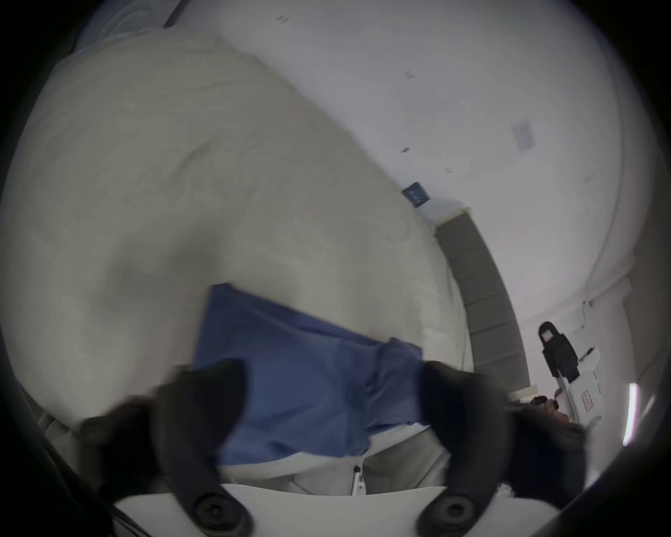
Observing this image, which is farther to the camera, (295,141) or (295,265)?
(295,141)

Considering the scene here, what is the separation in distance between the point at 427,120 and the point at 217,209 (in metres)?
1.079

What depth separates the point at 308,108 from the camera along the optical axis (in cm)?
68.6

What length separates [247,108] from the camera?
362 mm

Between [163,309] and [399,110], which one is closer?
[163,309]

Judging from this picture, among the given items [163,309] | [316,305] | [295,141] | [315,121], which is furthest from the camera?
[315,121]

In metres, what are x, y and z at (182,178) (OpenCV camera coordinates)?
(-0.209, -0.123, 0.199)

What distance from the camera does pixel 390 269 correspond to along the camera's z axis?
550 millimetres

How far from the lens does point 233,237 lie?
23.8 cm

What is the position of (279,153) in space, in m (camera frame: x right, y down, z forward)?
(-0.126, -0.258, 0.383)

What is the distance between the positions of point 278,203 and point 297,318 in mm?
197

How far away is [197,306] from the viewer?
174 millimetres

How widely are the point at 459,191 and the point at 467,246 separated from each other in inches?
15.93

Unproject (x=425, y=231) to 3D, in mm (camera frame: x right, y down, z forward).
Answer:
(513, -214, 1048)

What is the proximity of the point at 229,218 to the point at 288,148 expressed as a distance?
0.291m

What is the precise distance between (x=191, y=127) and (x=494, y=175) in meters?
1.501

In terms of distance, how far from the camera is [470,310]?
80.7 centimetres

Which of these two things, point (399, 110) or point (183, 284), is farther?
point (399, 110)

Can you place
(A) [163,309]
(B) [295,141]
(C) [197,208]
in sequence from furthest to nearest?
(B) [295,141] > (C) [197,208] > (A) [163,309]

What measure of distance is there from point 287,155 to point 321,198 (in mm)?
134

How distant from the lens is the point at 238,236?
0.245 m

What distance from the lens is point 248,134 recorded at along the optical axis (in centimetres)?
33.1

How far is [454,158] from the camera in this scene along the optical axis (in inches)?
35.56
